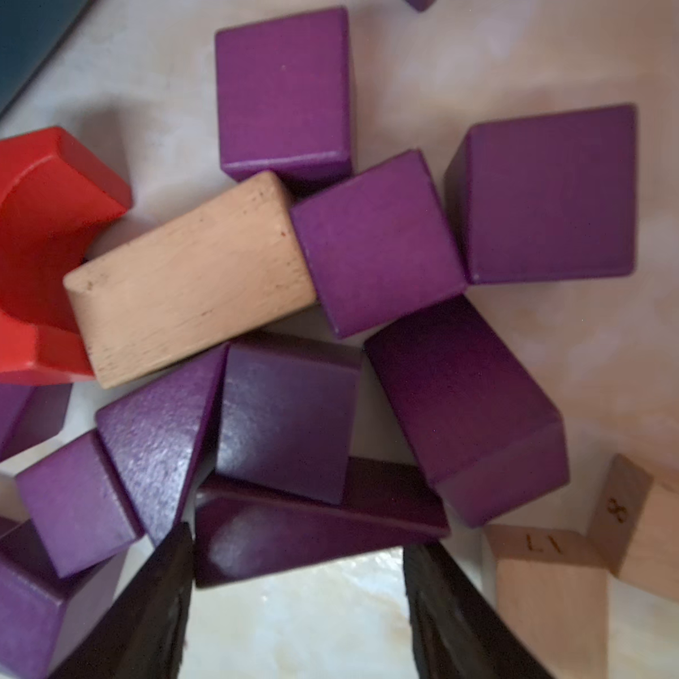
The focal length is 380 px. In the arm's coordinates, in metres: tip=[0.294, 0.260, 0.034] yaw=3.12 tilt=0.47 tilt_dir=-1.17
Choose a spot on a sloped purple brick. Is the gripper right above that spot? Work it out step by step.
Sloped purple brick: at (313, 528)
Spot straight below the gripper: (296, 545)
Offset right in the image ≈ 0.006 m
Offset up in the image ≈ 0.010 m
Image right, in the arm's axes = (cos(yaw), sin(yaw)) = (cos(3.12), sin(3.12)) = (-1.000, 0.022)
Image up, in the arm's axes = (-sin(yaw), cos(yaw)) = (-0.022, -1.000)
Move = offset right × image right + offset up × image up = 0.006 × (-1.000, 0.022) + 0.010 × (-0.022, -1.000) = (-0.006, -0.010) m
Target = tip + move = (0.294, 0.260) + (-0.006, -0.010) = (0.288, 0.250) m
Distance to move = √((-0.006)² + (-0.010)²) = 0.012 m
Lined up (within 0.02 m)? 0.012 < 0.02, so yes
